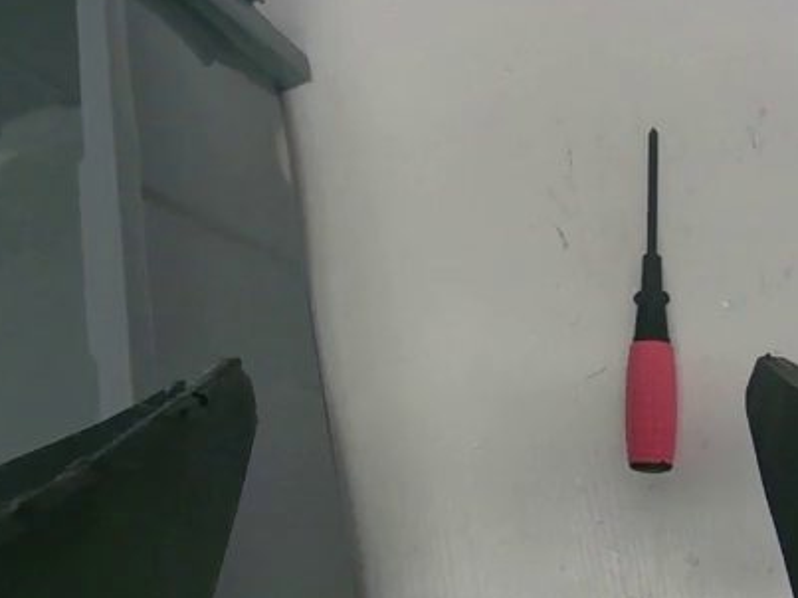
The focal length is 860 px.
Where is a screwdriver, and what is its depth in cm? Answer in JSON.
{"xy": [652, 363], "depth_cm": 37.1}
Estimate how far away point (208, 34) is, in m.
0.400
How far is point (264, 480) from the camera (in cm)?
33.8
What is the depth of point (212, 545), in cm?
12.9
